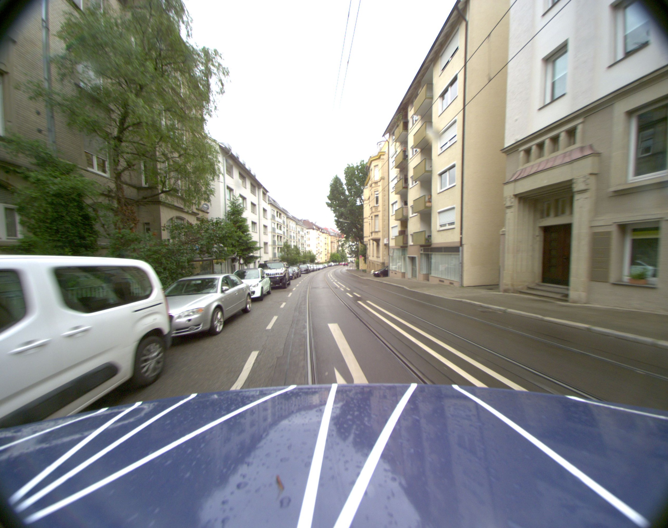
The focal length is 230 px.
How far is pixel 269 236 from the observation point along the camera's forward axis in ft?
140

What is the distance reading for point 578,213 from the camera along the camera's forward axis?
7.61 metres

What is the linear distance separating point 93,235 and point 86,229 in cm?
44

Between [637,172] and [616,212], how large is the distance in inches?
78.5

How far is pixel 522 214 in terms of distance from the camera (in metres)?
9.89

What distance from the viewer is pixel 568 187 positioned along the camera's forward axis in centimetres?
802

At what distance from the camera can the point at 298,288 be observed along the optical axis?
17.0 metres

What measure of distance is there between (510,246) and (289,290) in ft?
40.1

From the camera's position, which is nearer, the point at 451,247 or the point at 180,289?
the point at 180,289

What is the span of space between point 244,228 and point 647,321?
87.7 feet

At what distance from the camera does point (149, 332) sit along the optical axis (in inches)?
132

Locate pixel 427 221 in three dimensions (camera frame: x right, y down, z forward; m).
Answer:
(7.65, -3.75, 19.50)

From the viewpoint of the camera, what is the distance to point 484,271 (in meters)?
13.9

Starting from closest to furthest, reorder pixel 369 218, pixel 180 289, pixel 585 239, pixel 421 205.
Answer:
pixel 180 289 < pixel 585 239 < pixel 421 205 < pixel 369 218

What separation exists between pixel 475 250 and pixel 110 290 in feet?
50.6

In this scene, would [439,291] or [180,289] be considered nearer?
[180,289]

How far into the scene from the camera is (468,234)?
13606 millimetres

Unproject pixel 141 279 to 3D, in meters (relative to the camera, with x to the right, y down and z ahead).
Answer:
(-2.90, 0.20, 3.52)

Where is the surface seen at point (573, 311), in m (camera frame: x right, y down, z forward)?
(7.32, 1.38, 7.22)

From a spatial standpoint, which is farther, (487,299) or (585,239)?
(487,299)

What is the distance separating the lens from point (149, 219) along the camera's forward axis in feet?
43.1

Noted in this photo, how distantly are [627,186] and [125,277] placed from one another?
12009mm

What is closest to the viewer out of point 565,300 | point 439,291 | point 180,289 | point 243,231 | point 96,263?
point 180,289
